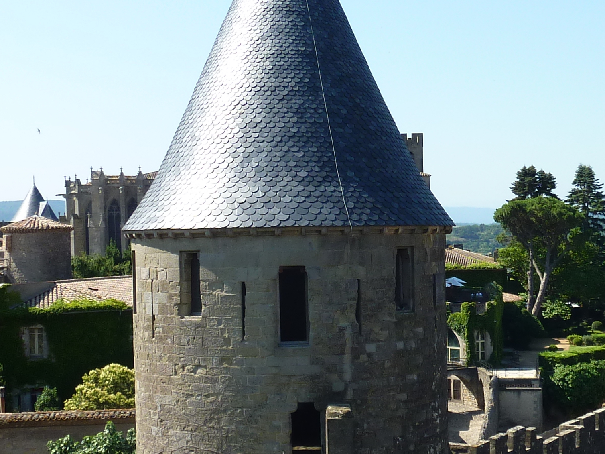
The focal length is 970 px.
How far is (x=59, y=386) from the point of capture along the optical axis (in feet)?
118

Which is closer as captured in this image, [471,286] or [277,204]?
[277,204]

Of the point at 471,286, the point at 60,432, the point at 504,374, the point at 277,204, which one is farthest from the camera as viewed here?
the point at 471,286

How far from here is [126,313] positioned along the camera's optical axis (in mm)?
36491

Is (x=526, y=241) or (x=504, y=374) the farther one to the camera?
(x=526, y=241)

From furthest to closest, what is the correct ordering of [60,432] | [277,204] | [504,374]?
[504,374]
[60,432]
[277,204]

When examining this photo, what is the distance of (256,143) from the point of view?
46.4 feet

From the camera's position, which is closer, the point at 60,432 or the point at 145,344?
the point at 145,344

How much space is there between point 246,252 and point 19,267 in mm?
37600

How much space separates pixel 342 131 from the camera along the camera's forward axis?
14.5m

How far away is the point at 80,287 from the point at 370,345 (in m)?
28.0

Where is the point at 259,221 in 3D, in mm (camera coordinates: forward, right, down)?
(13438, -577, -64)

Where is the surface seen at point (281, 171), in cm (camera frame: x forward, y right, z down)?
(1386, -28, -78)

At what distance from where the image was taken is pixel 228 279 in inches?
550

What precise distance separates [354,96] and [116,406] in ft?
61.0

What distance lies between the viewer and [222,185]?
1395cm

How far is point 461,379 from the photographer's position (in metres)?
40.6

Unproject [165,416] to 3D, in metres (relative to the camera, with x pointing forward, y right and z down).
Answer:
(14.68, -2.06, 2.86)

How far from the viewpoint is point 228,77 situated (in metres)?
15.1

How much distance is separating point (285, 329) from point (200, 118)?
346 centimetres

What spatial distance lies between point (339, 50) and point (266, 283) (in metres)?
4.06

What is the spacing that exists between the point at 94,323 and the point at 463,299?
2071cm

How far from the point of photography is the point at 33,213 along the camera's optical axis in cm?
8159
